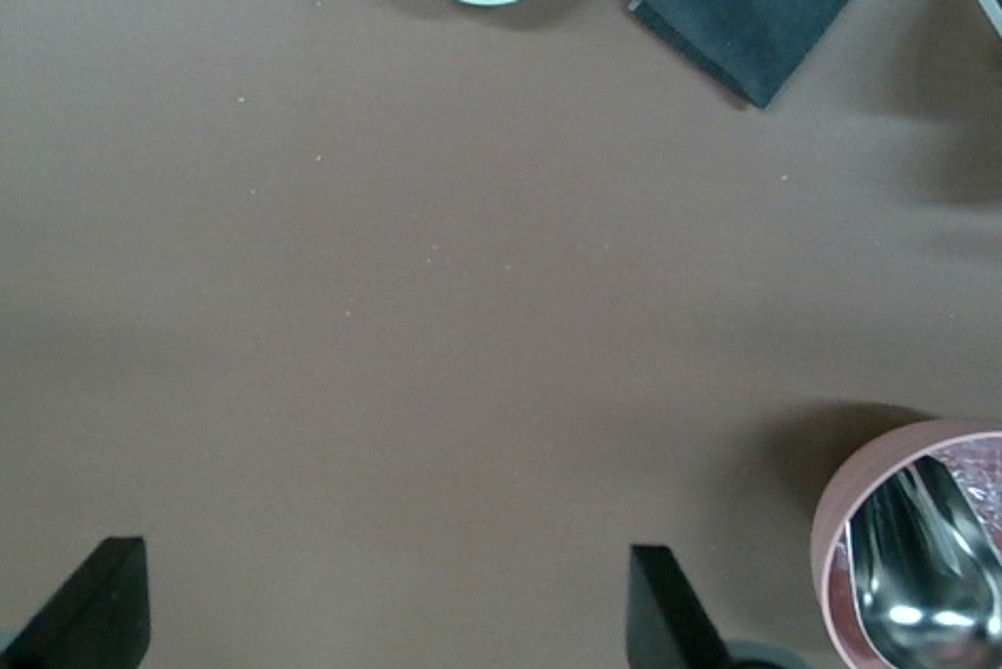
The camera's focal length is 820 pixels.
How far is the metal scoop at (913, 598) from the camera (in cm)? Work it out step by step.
Actual size ≈ 10.0 cm
Endpoints: (864, 629), (995, 548)
Size in the image = √((995 - 864)² + (629 - 548)²) = 154 px
Distance = focal length · actual size / size in the image = 820 · 10.0 / 154 = 53.2 cm
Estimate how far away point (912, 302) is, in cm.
56.7
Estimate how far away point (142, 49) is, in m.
0.56
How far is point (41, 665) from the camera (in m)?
0.11
